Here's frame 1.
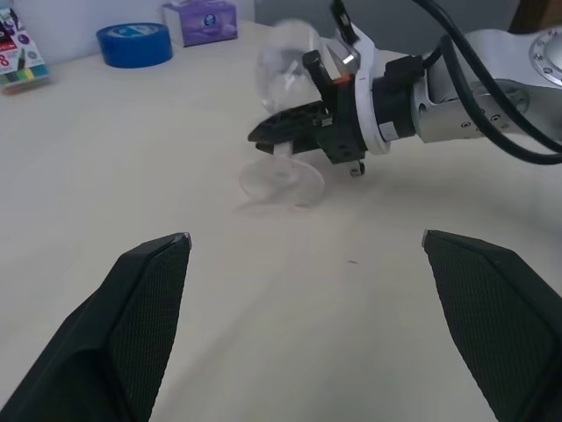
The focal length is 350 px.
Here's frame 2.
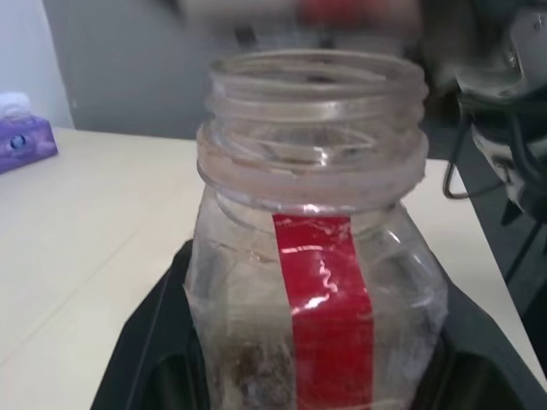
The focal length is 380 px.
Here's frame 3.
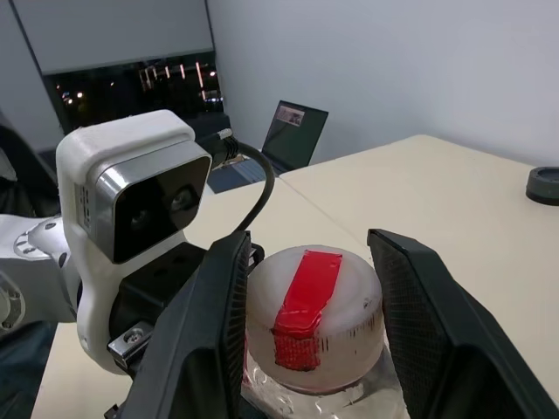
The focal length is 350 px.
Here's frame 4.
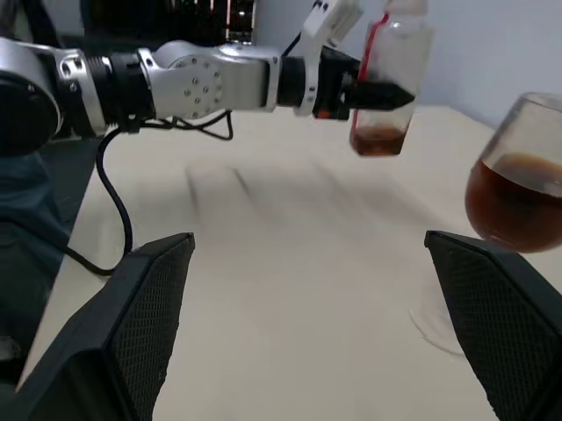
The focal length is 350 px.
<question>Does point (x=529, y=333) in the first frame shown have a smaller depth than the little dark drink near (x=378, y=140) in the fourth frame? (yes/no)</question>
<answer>Yes.</answer>
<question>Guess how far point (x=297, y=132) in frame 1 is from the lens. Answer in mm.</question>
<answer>About 271 millimetres.</answer>
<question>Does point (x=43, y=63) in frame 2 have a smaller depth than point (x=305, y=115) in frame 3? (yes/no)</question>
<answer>Yes.</answer>
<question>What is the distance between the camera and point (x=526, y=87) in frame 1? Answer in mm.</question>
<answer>About 212 millimetres.</answer>
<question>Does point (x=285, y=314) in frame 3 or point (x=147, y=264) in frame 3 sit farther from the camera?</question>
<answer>Point (x=147, y=264) in frame 3.</answer>
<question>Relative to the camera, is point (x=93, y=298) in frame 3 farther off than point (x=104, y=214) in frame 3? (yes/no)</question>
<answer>Yes.</answer>
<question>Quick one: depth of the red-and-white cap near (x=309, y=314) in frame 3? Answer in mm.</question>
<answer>About 83 millimetres.</answer>
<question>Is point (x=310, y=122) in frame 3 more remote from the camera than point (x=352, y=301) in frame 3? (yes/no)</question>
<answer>Yes.</answer>
